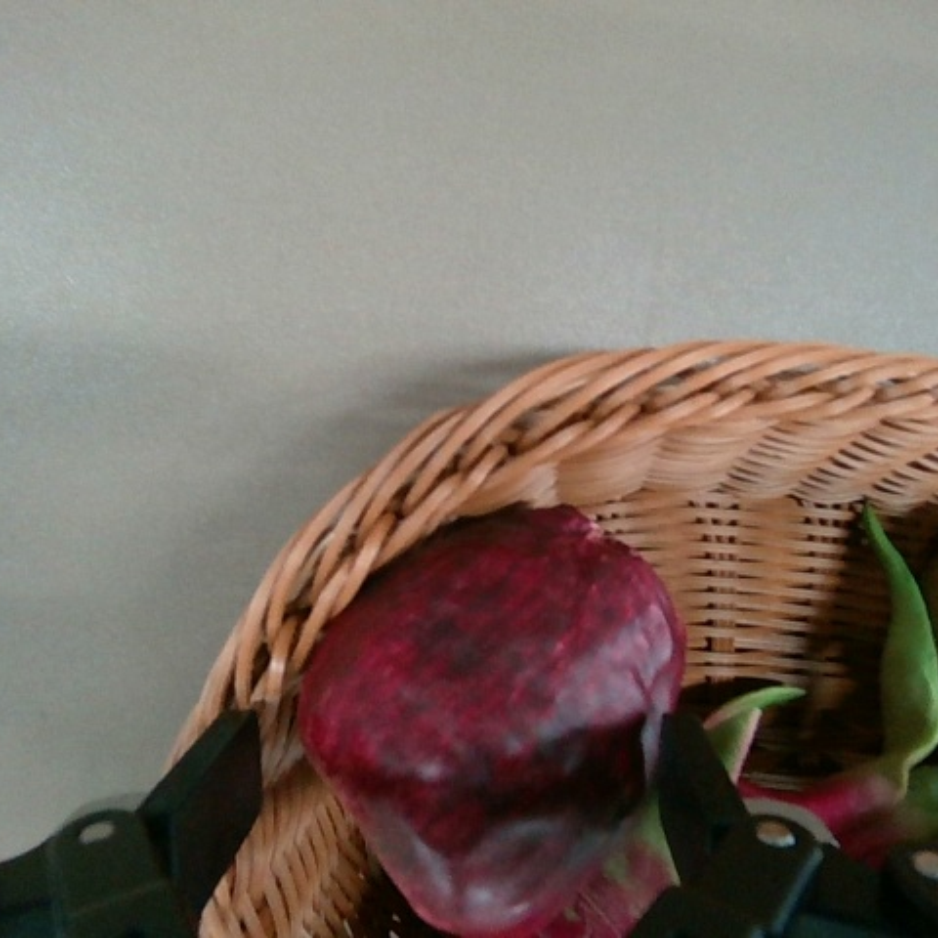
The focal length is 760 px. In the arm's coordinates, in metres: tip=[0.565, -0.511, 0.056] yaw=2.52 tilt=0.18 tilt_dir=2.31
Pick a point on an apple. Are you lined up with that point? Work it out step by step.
Apple: pixel (491, 708)
Where the gripper would land: (458, 763)
Error right in the image ≈ 0.003 m
Error up in the image ≈ 0.027 m
Image right, in the arm's axes = (cos(yaw), sin(yaw)) = (cos(2.52), sin(2.52)) = (-0.813, 0.582)
Image up, in the arm's axes = (-sin(yaw), cos(yaw)) = (-0.582, -0.813)
Move = error right * image right + error up * image up = 0.003 * (-0.813, 0.582) + 0.027 * (-0.582, -0.813) = (-0.018, -0.020) m
New position = tip + move = (0.565, -0.511) + (-0.018, -0.020) = (0.547, -0.531) m
Length of the move = sqrt((-0.018)^2 + (-0.020)^2) = 0.027 m
Lined up (within 0.02 m)? 0.027 >= 0.02, so no
